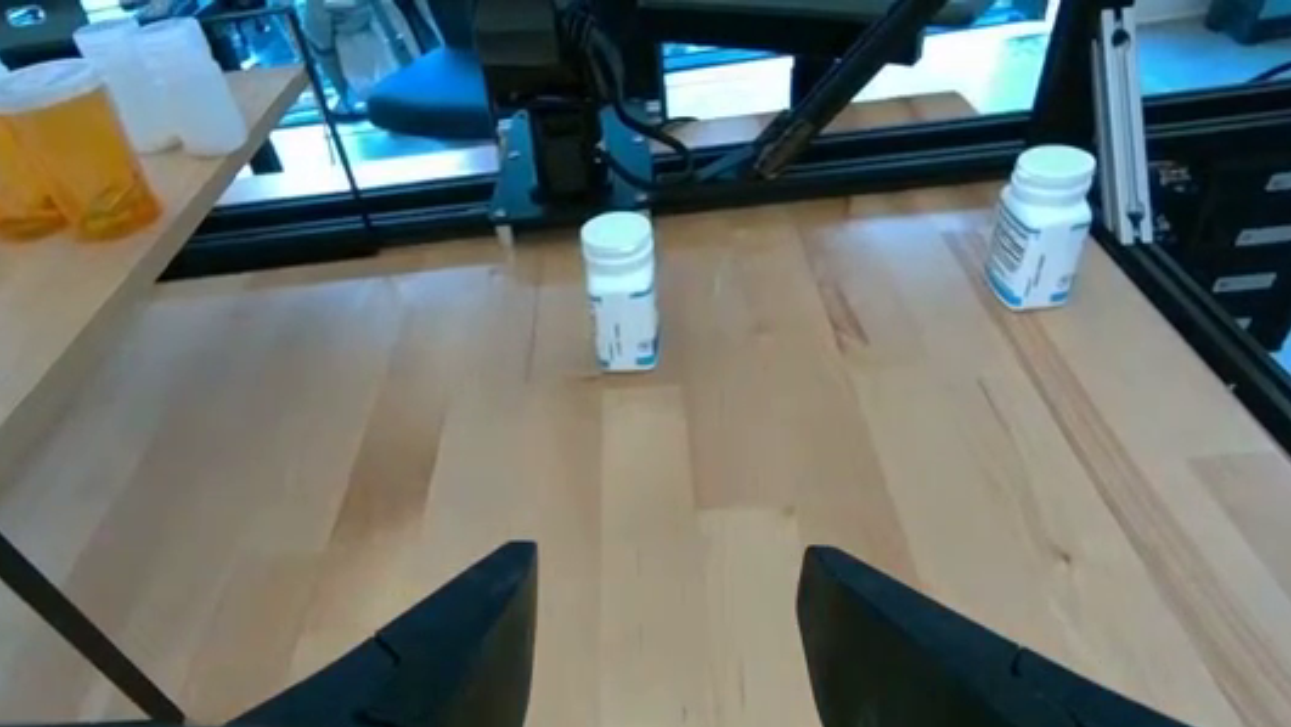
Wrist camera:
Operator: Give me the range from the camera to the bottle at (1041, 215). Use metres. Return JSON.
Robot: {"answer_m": 0.436}
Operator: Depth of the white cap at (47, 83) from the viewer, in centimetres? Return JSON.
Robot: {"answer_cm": 32.2}
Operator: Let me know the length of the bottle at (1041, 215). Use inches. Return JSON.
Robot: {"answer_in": 3.5}
